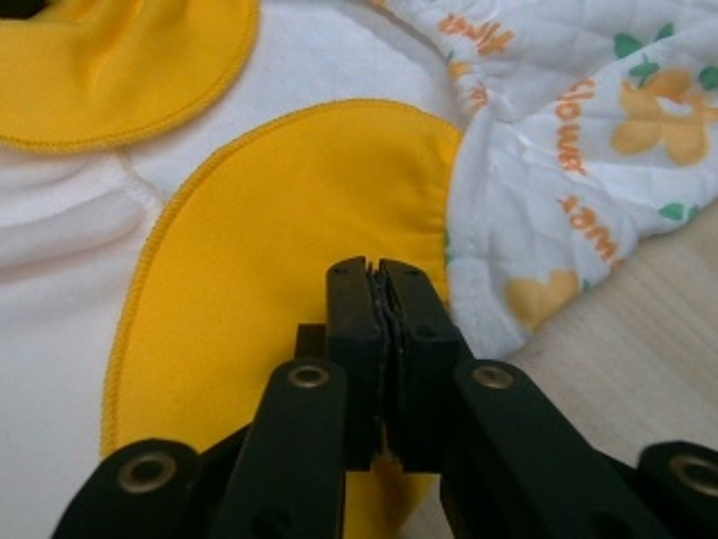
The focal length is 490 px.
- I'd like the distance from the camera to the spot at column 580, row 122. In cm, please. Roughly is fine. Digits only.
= 12
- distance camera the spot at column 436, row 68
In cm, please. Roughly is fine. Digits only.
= 13
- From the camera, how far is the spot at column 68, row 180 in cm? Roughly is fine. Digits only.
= 11
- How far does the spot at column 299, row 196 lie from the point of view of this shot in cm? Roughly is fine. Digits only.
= 10
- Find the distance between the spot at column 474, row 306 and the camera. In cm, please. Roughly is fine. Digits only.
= 9
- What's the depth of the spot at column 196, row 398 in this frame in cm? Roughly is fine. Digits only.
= 9
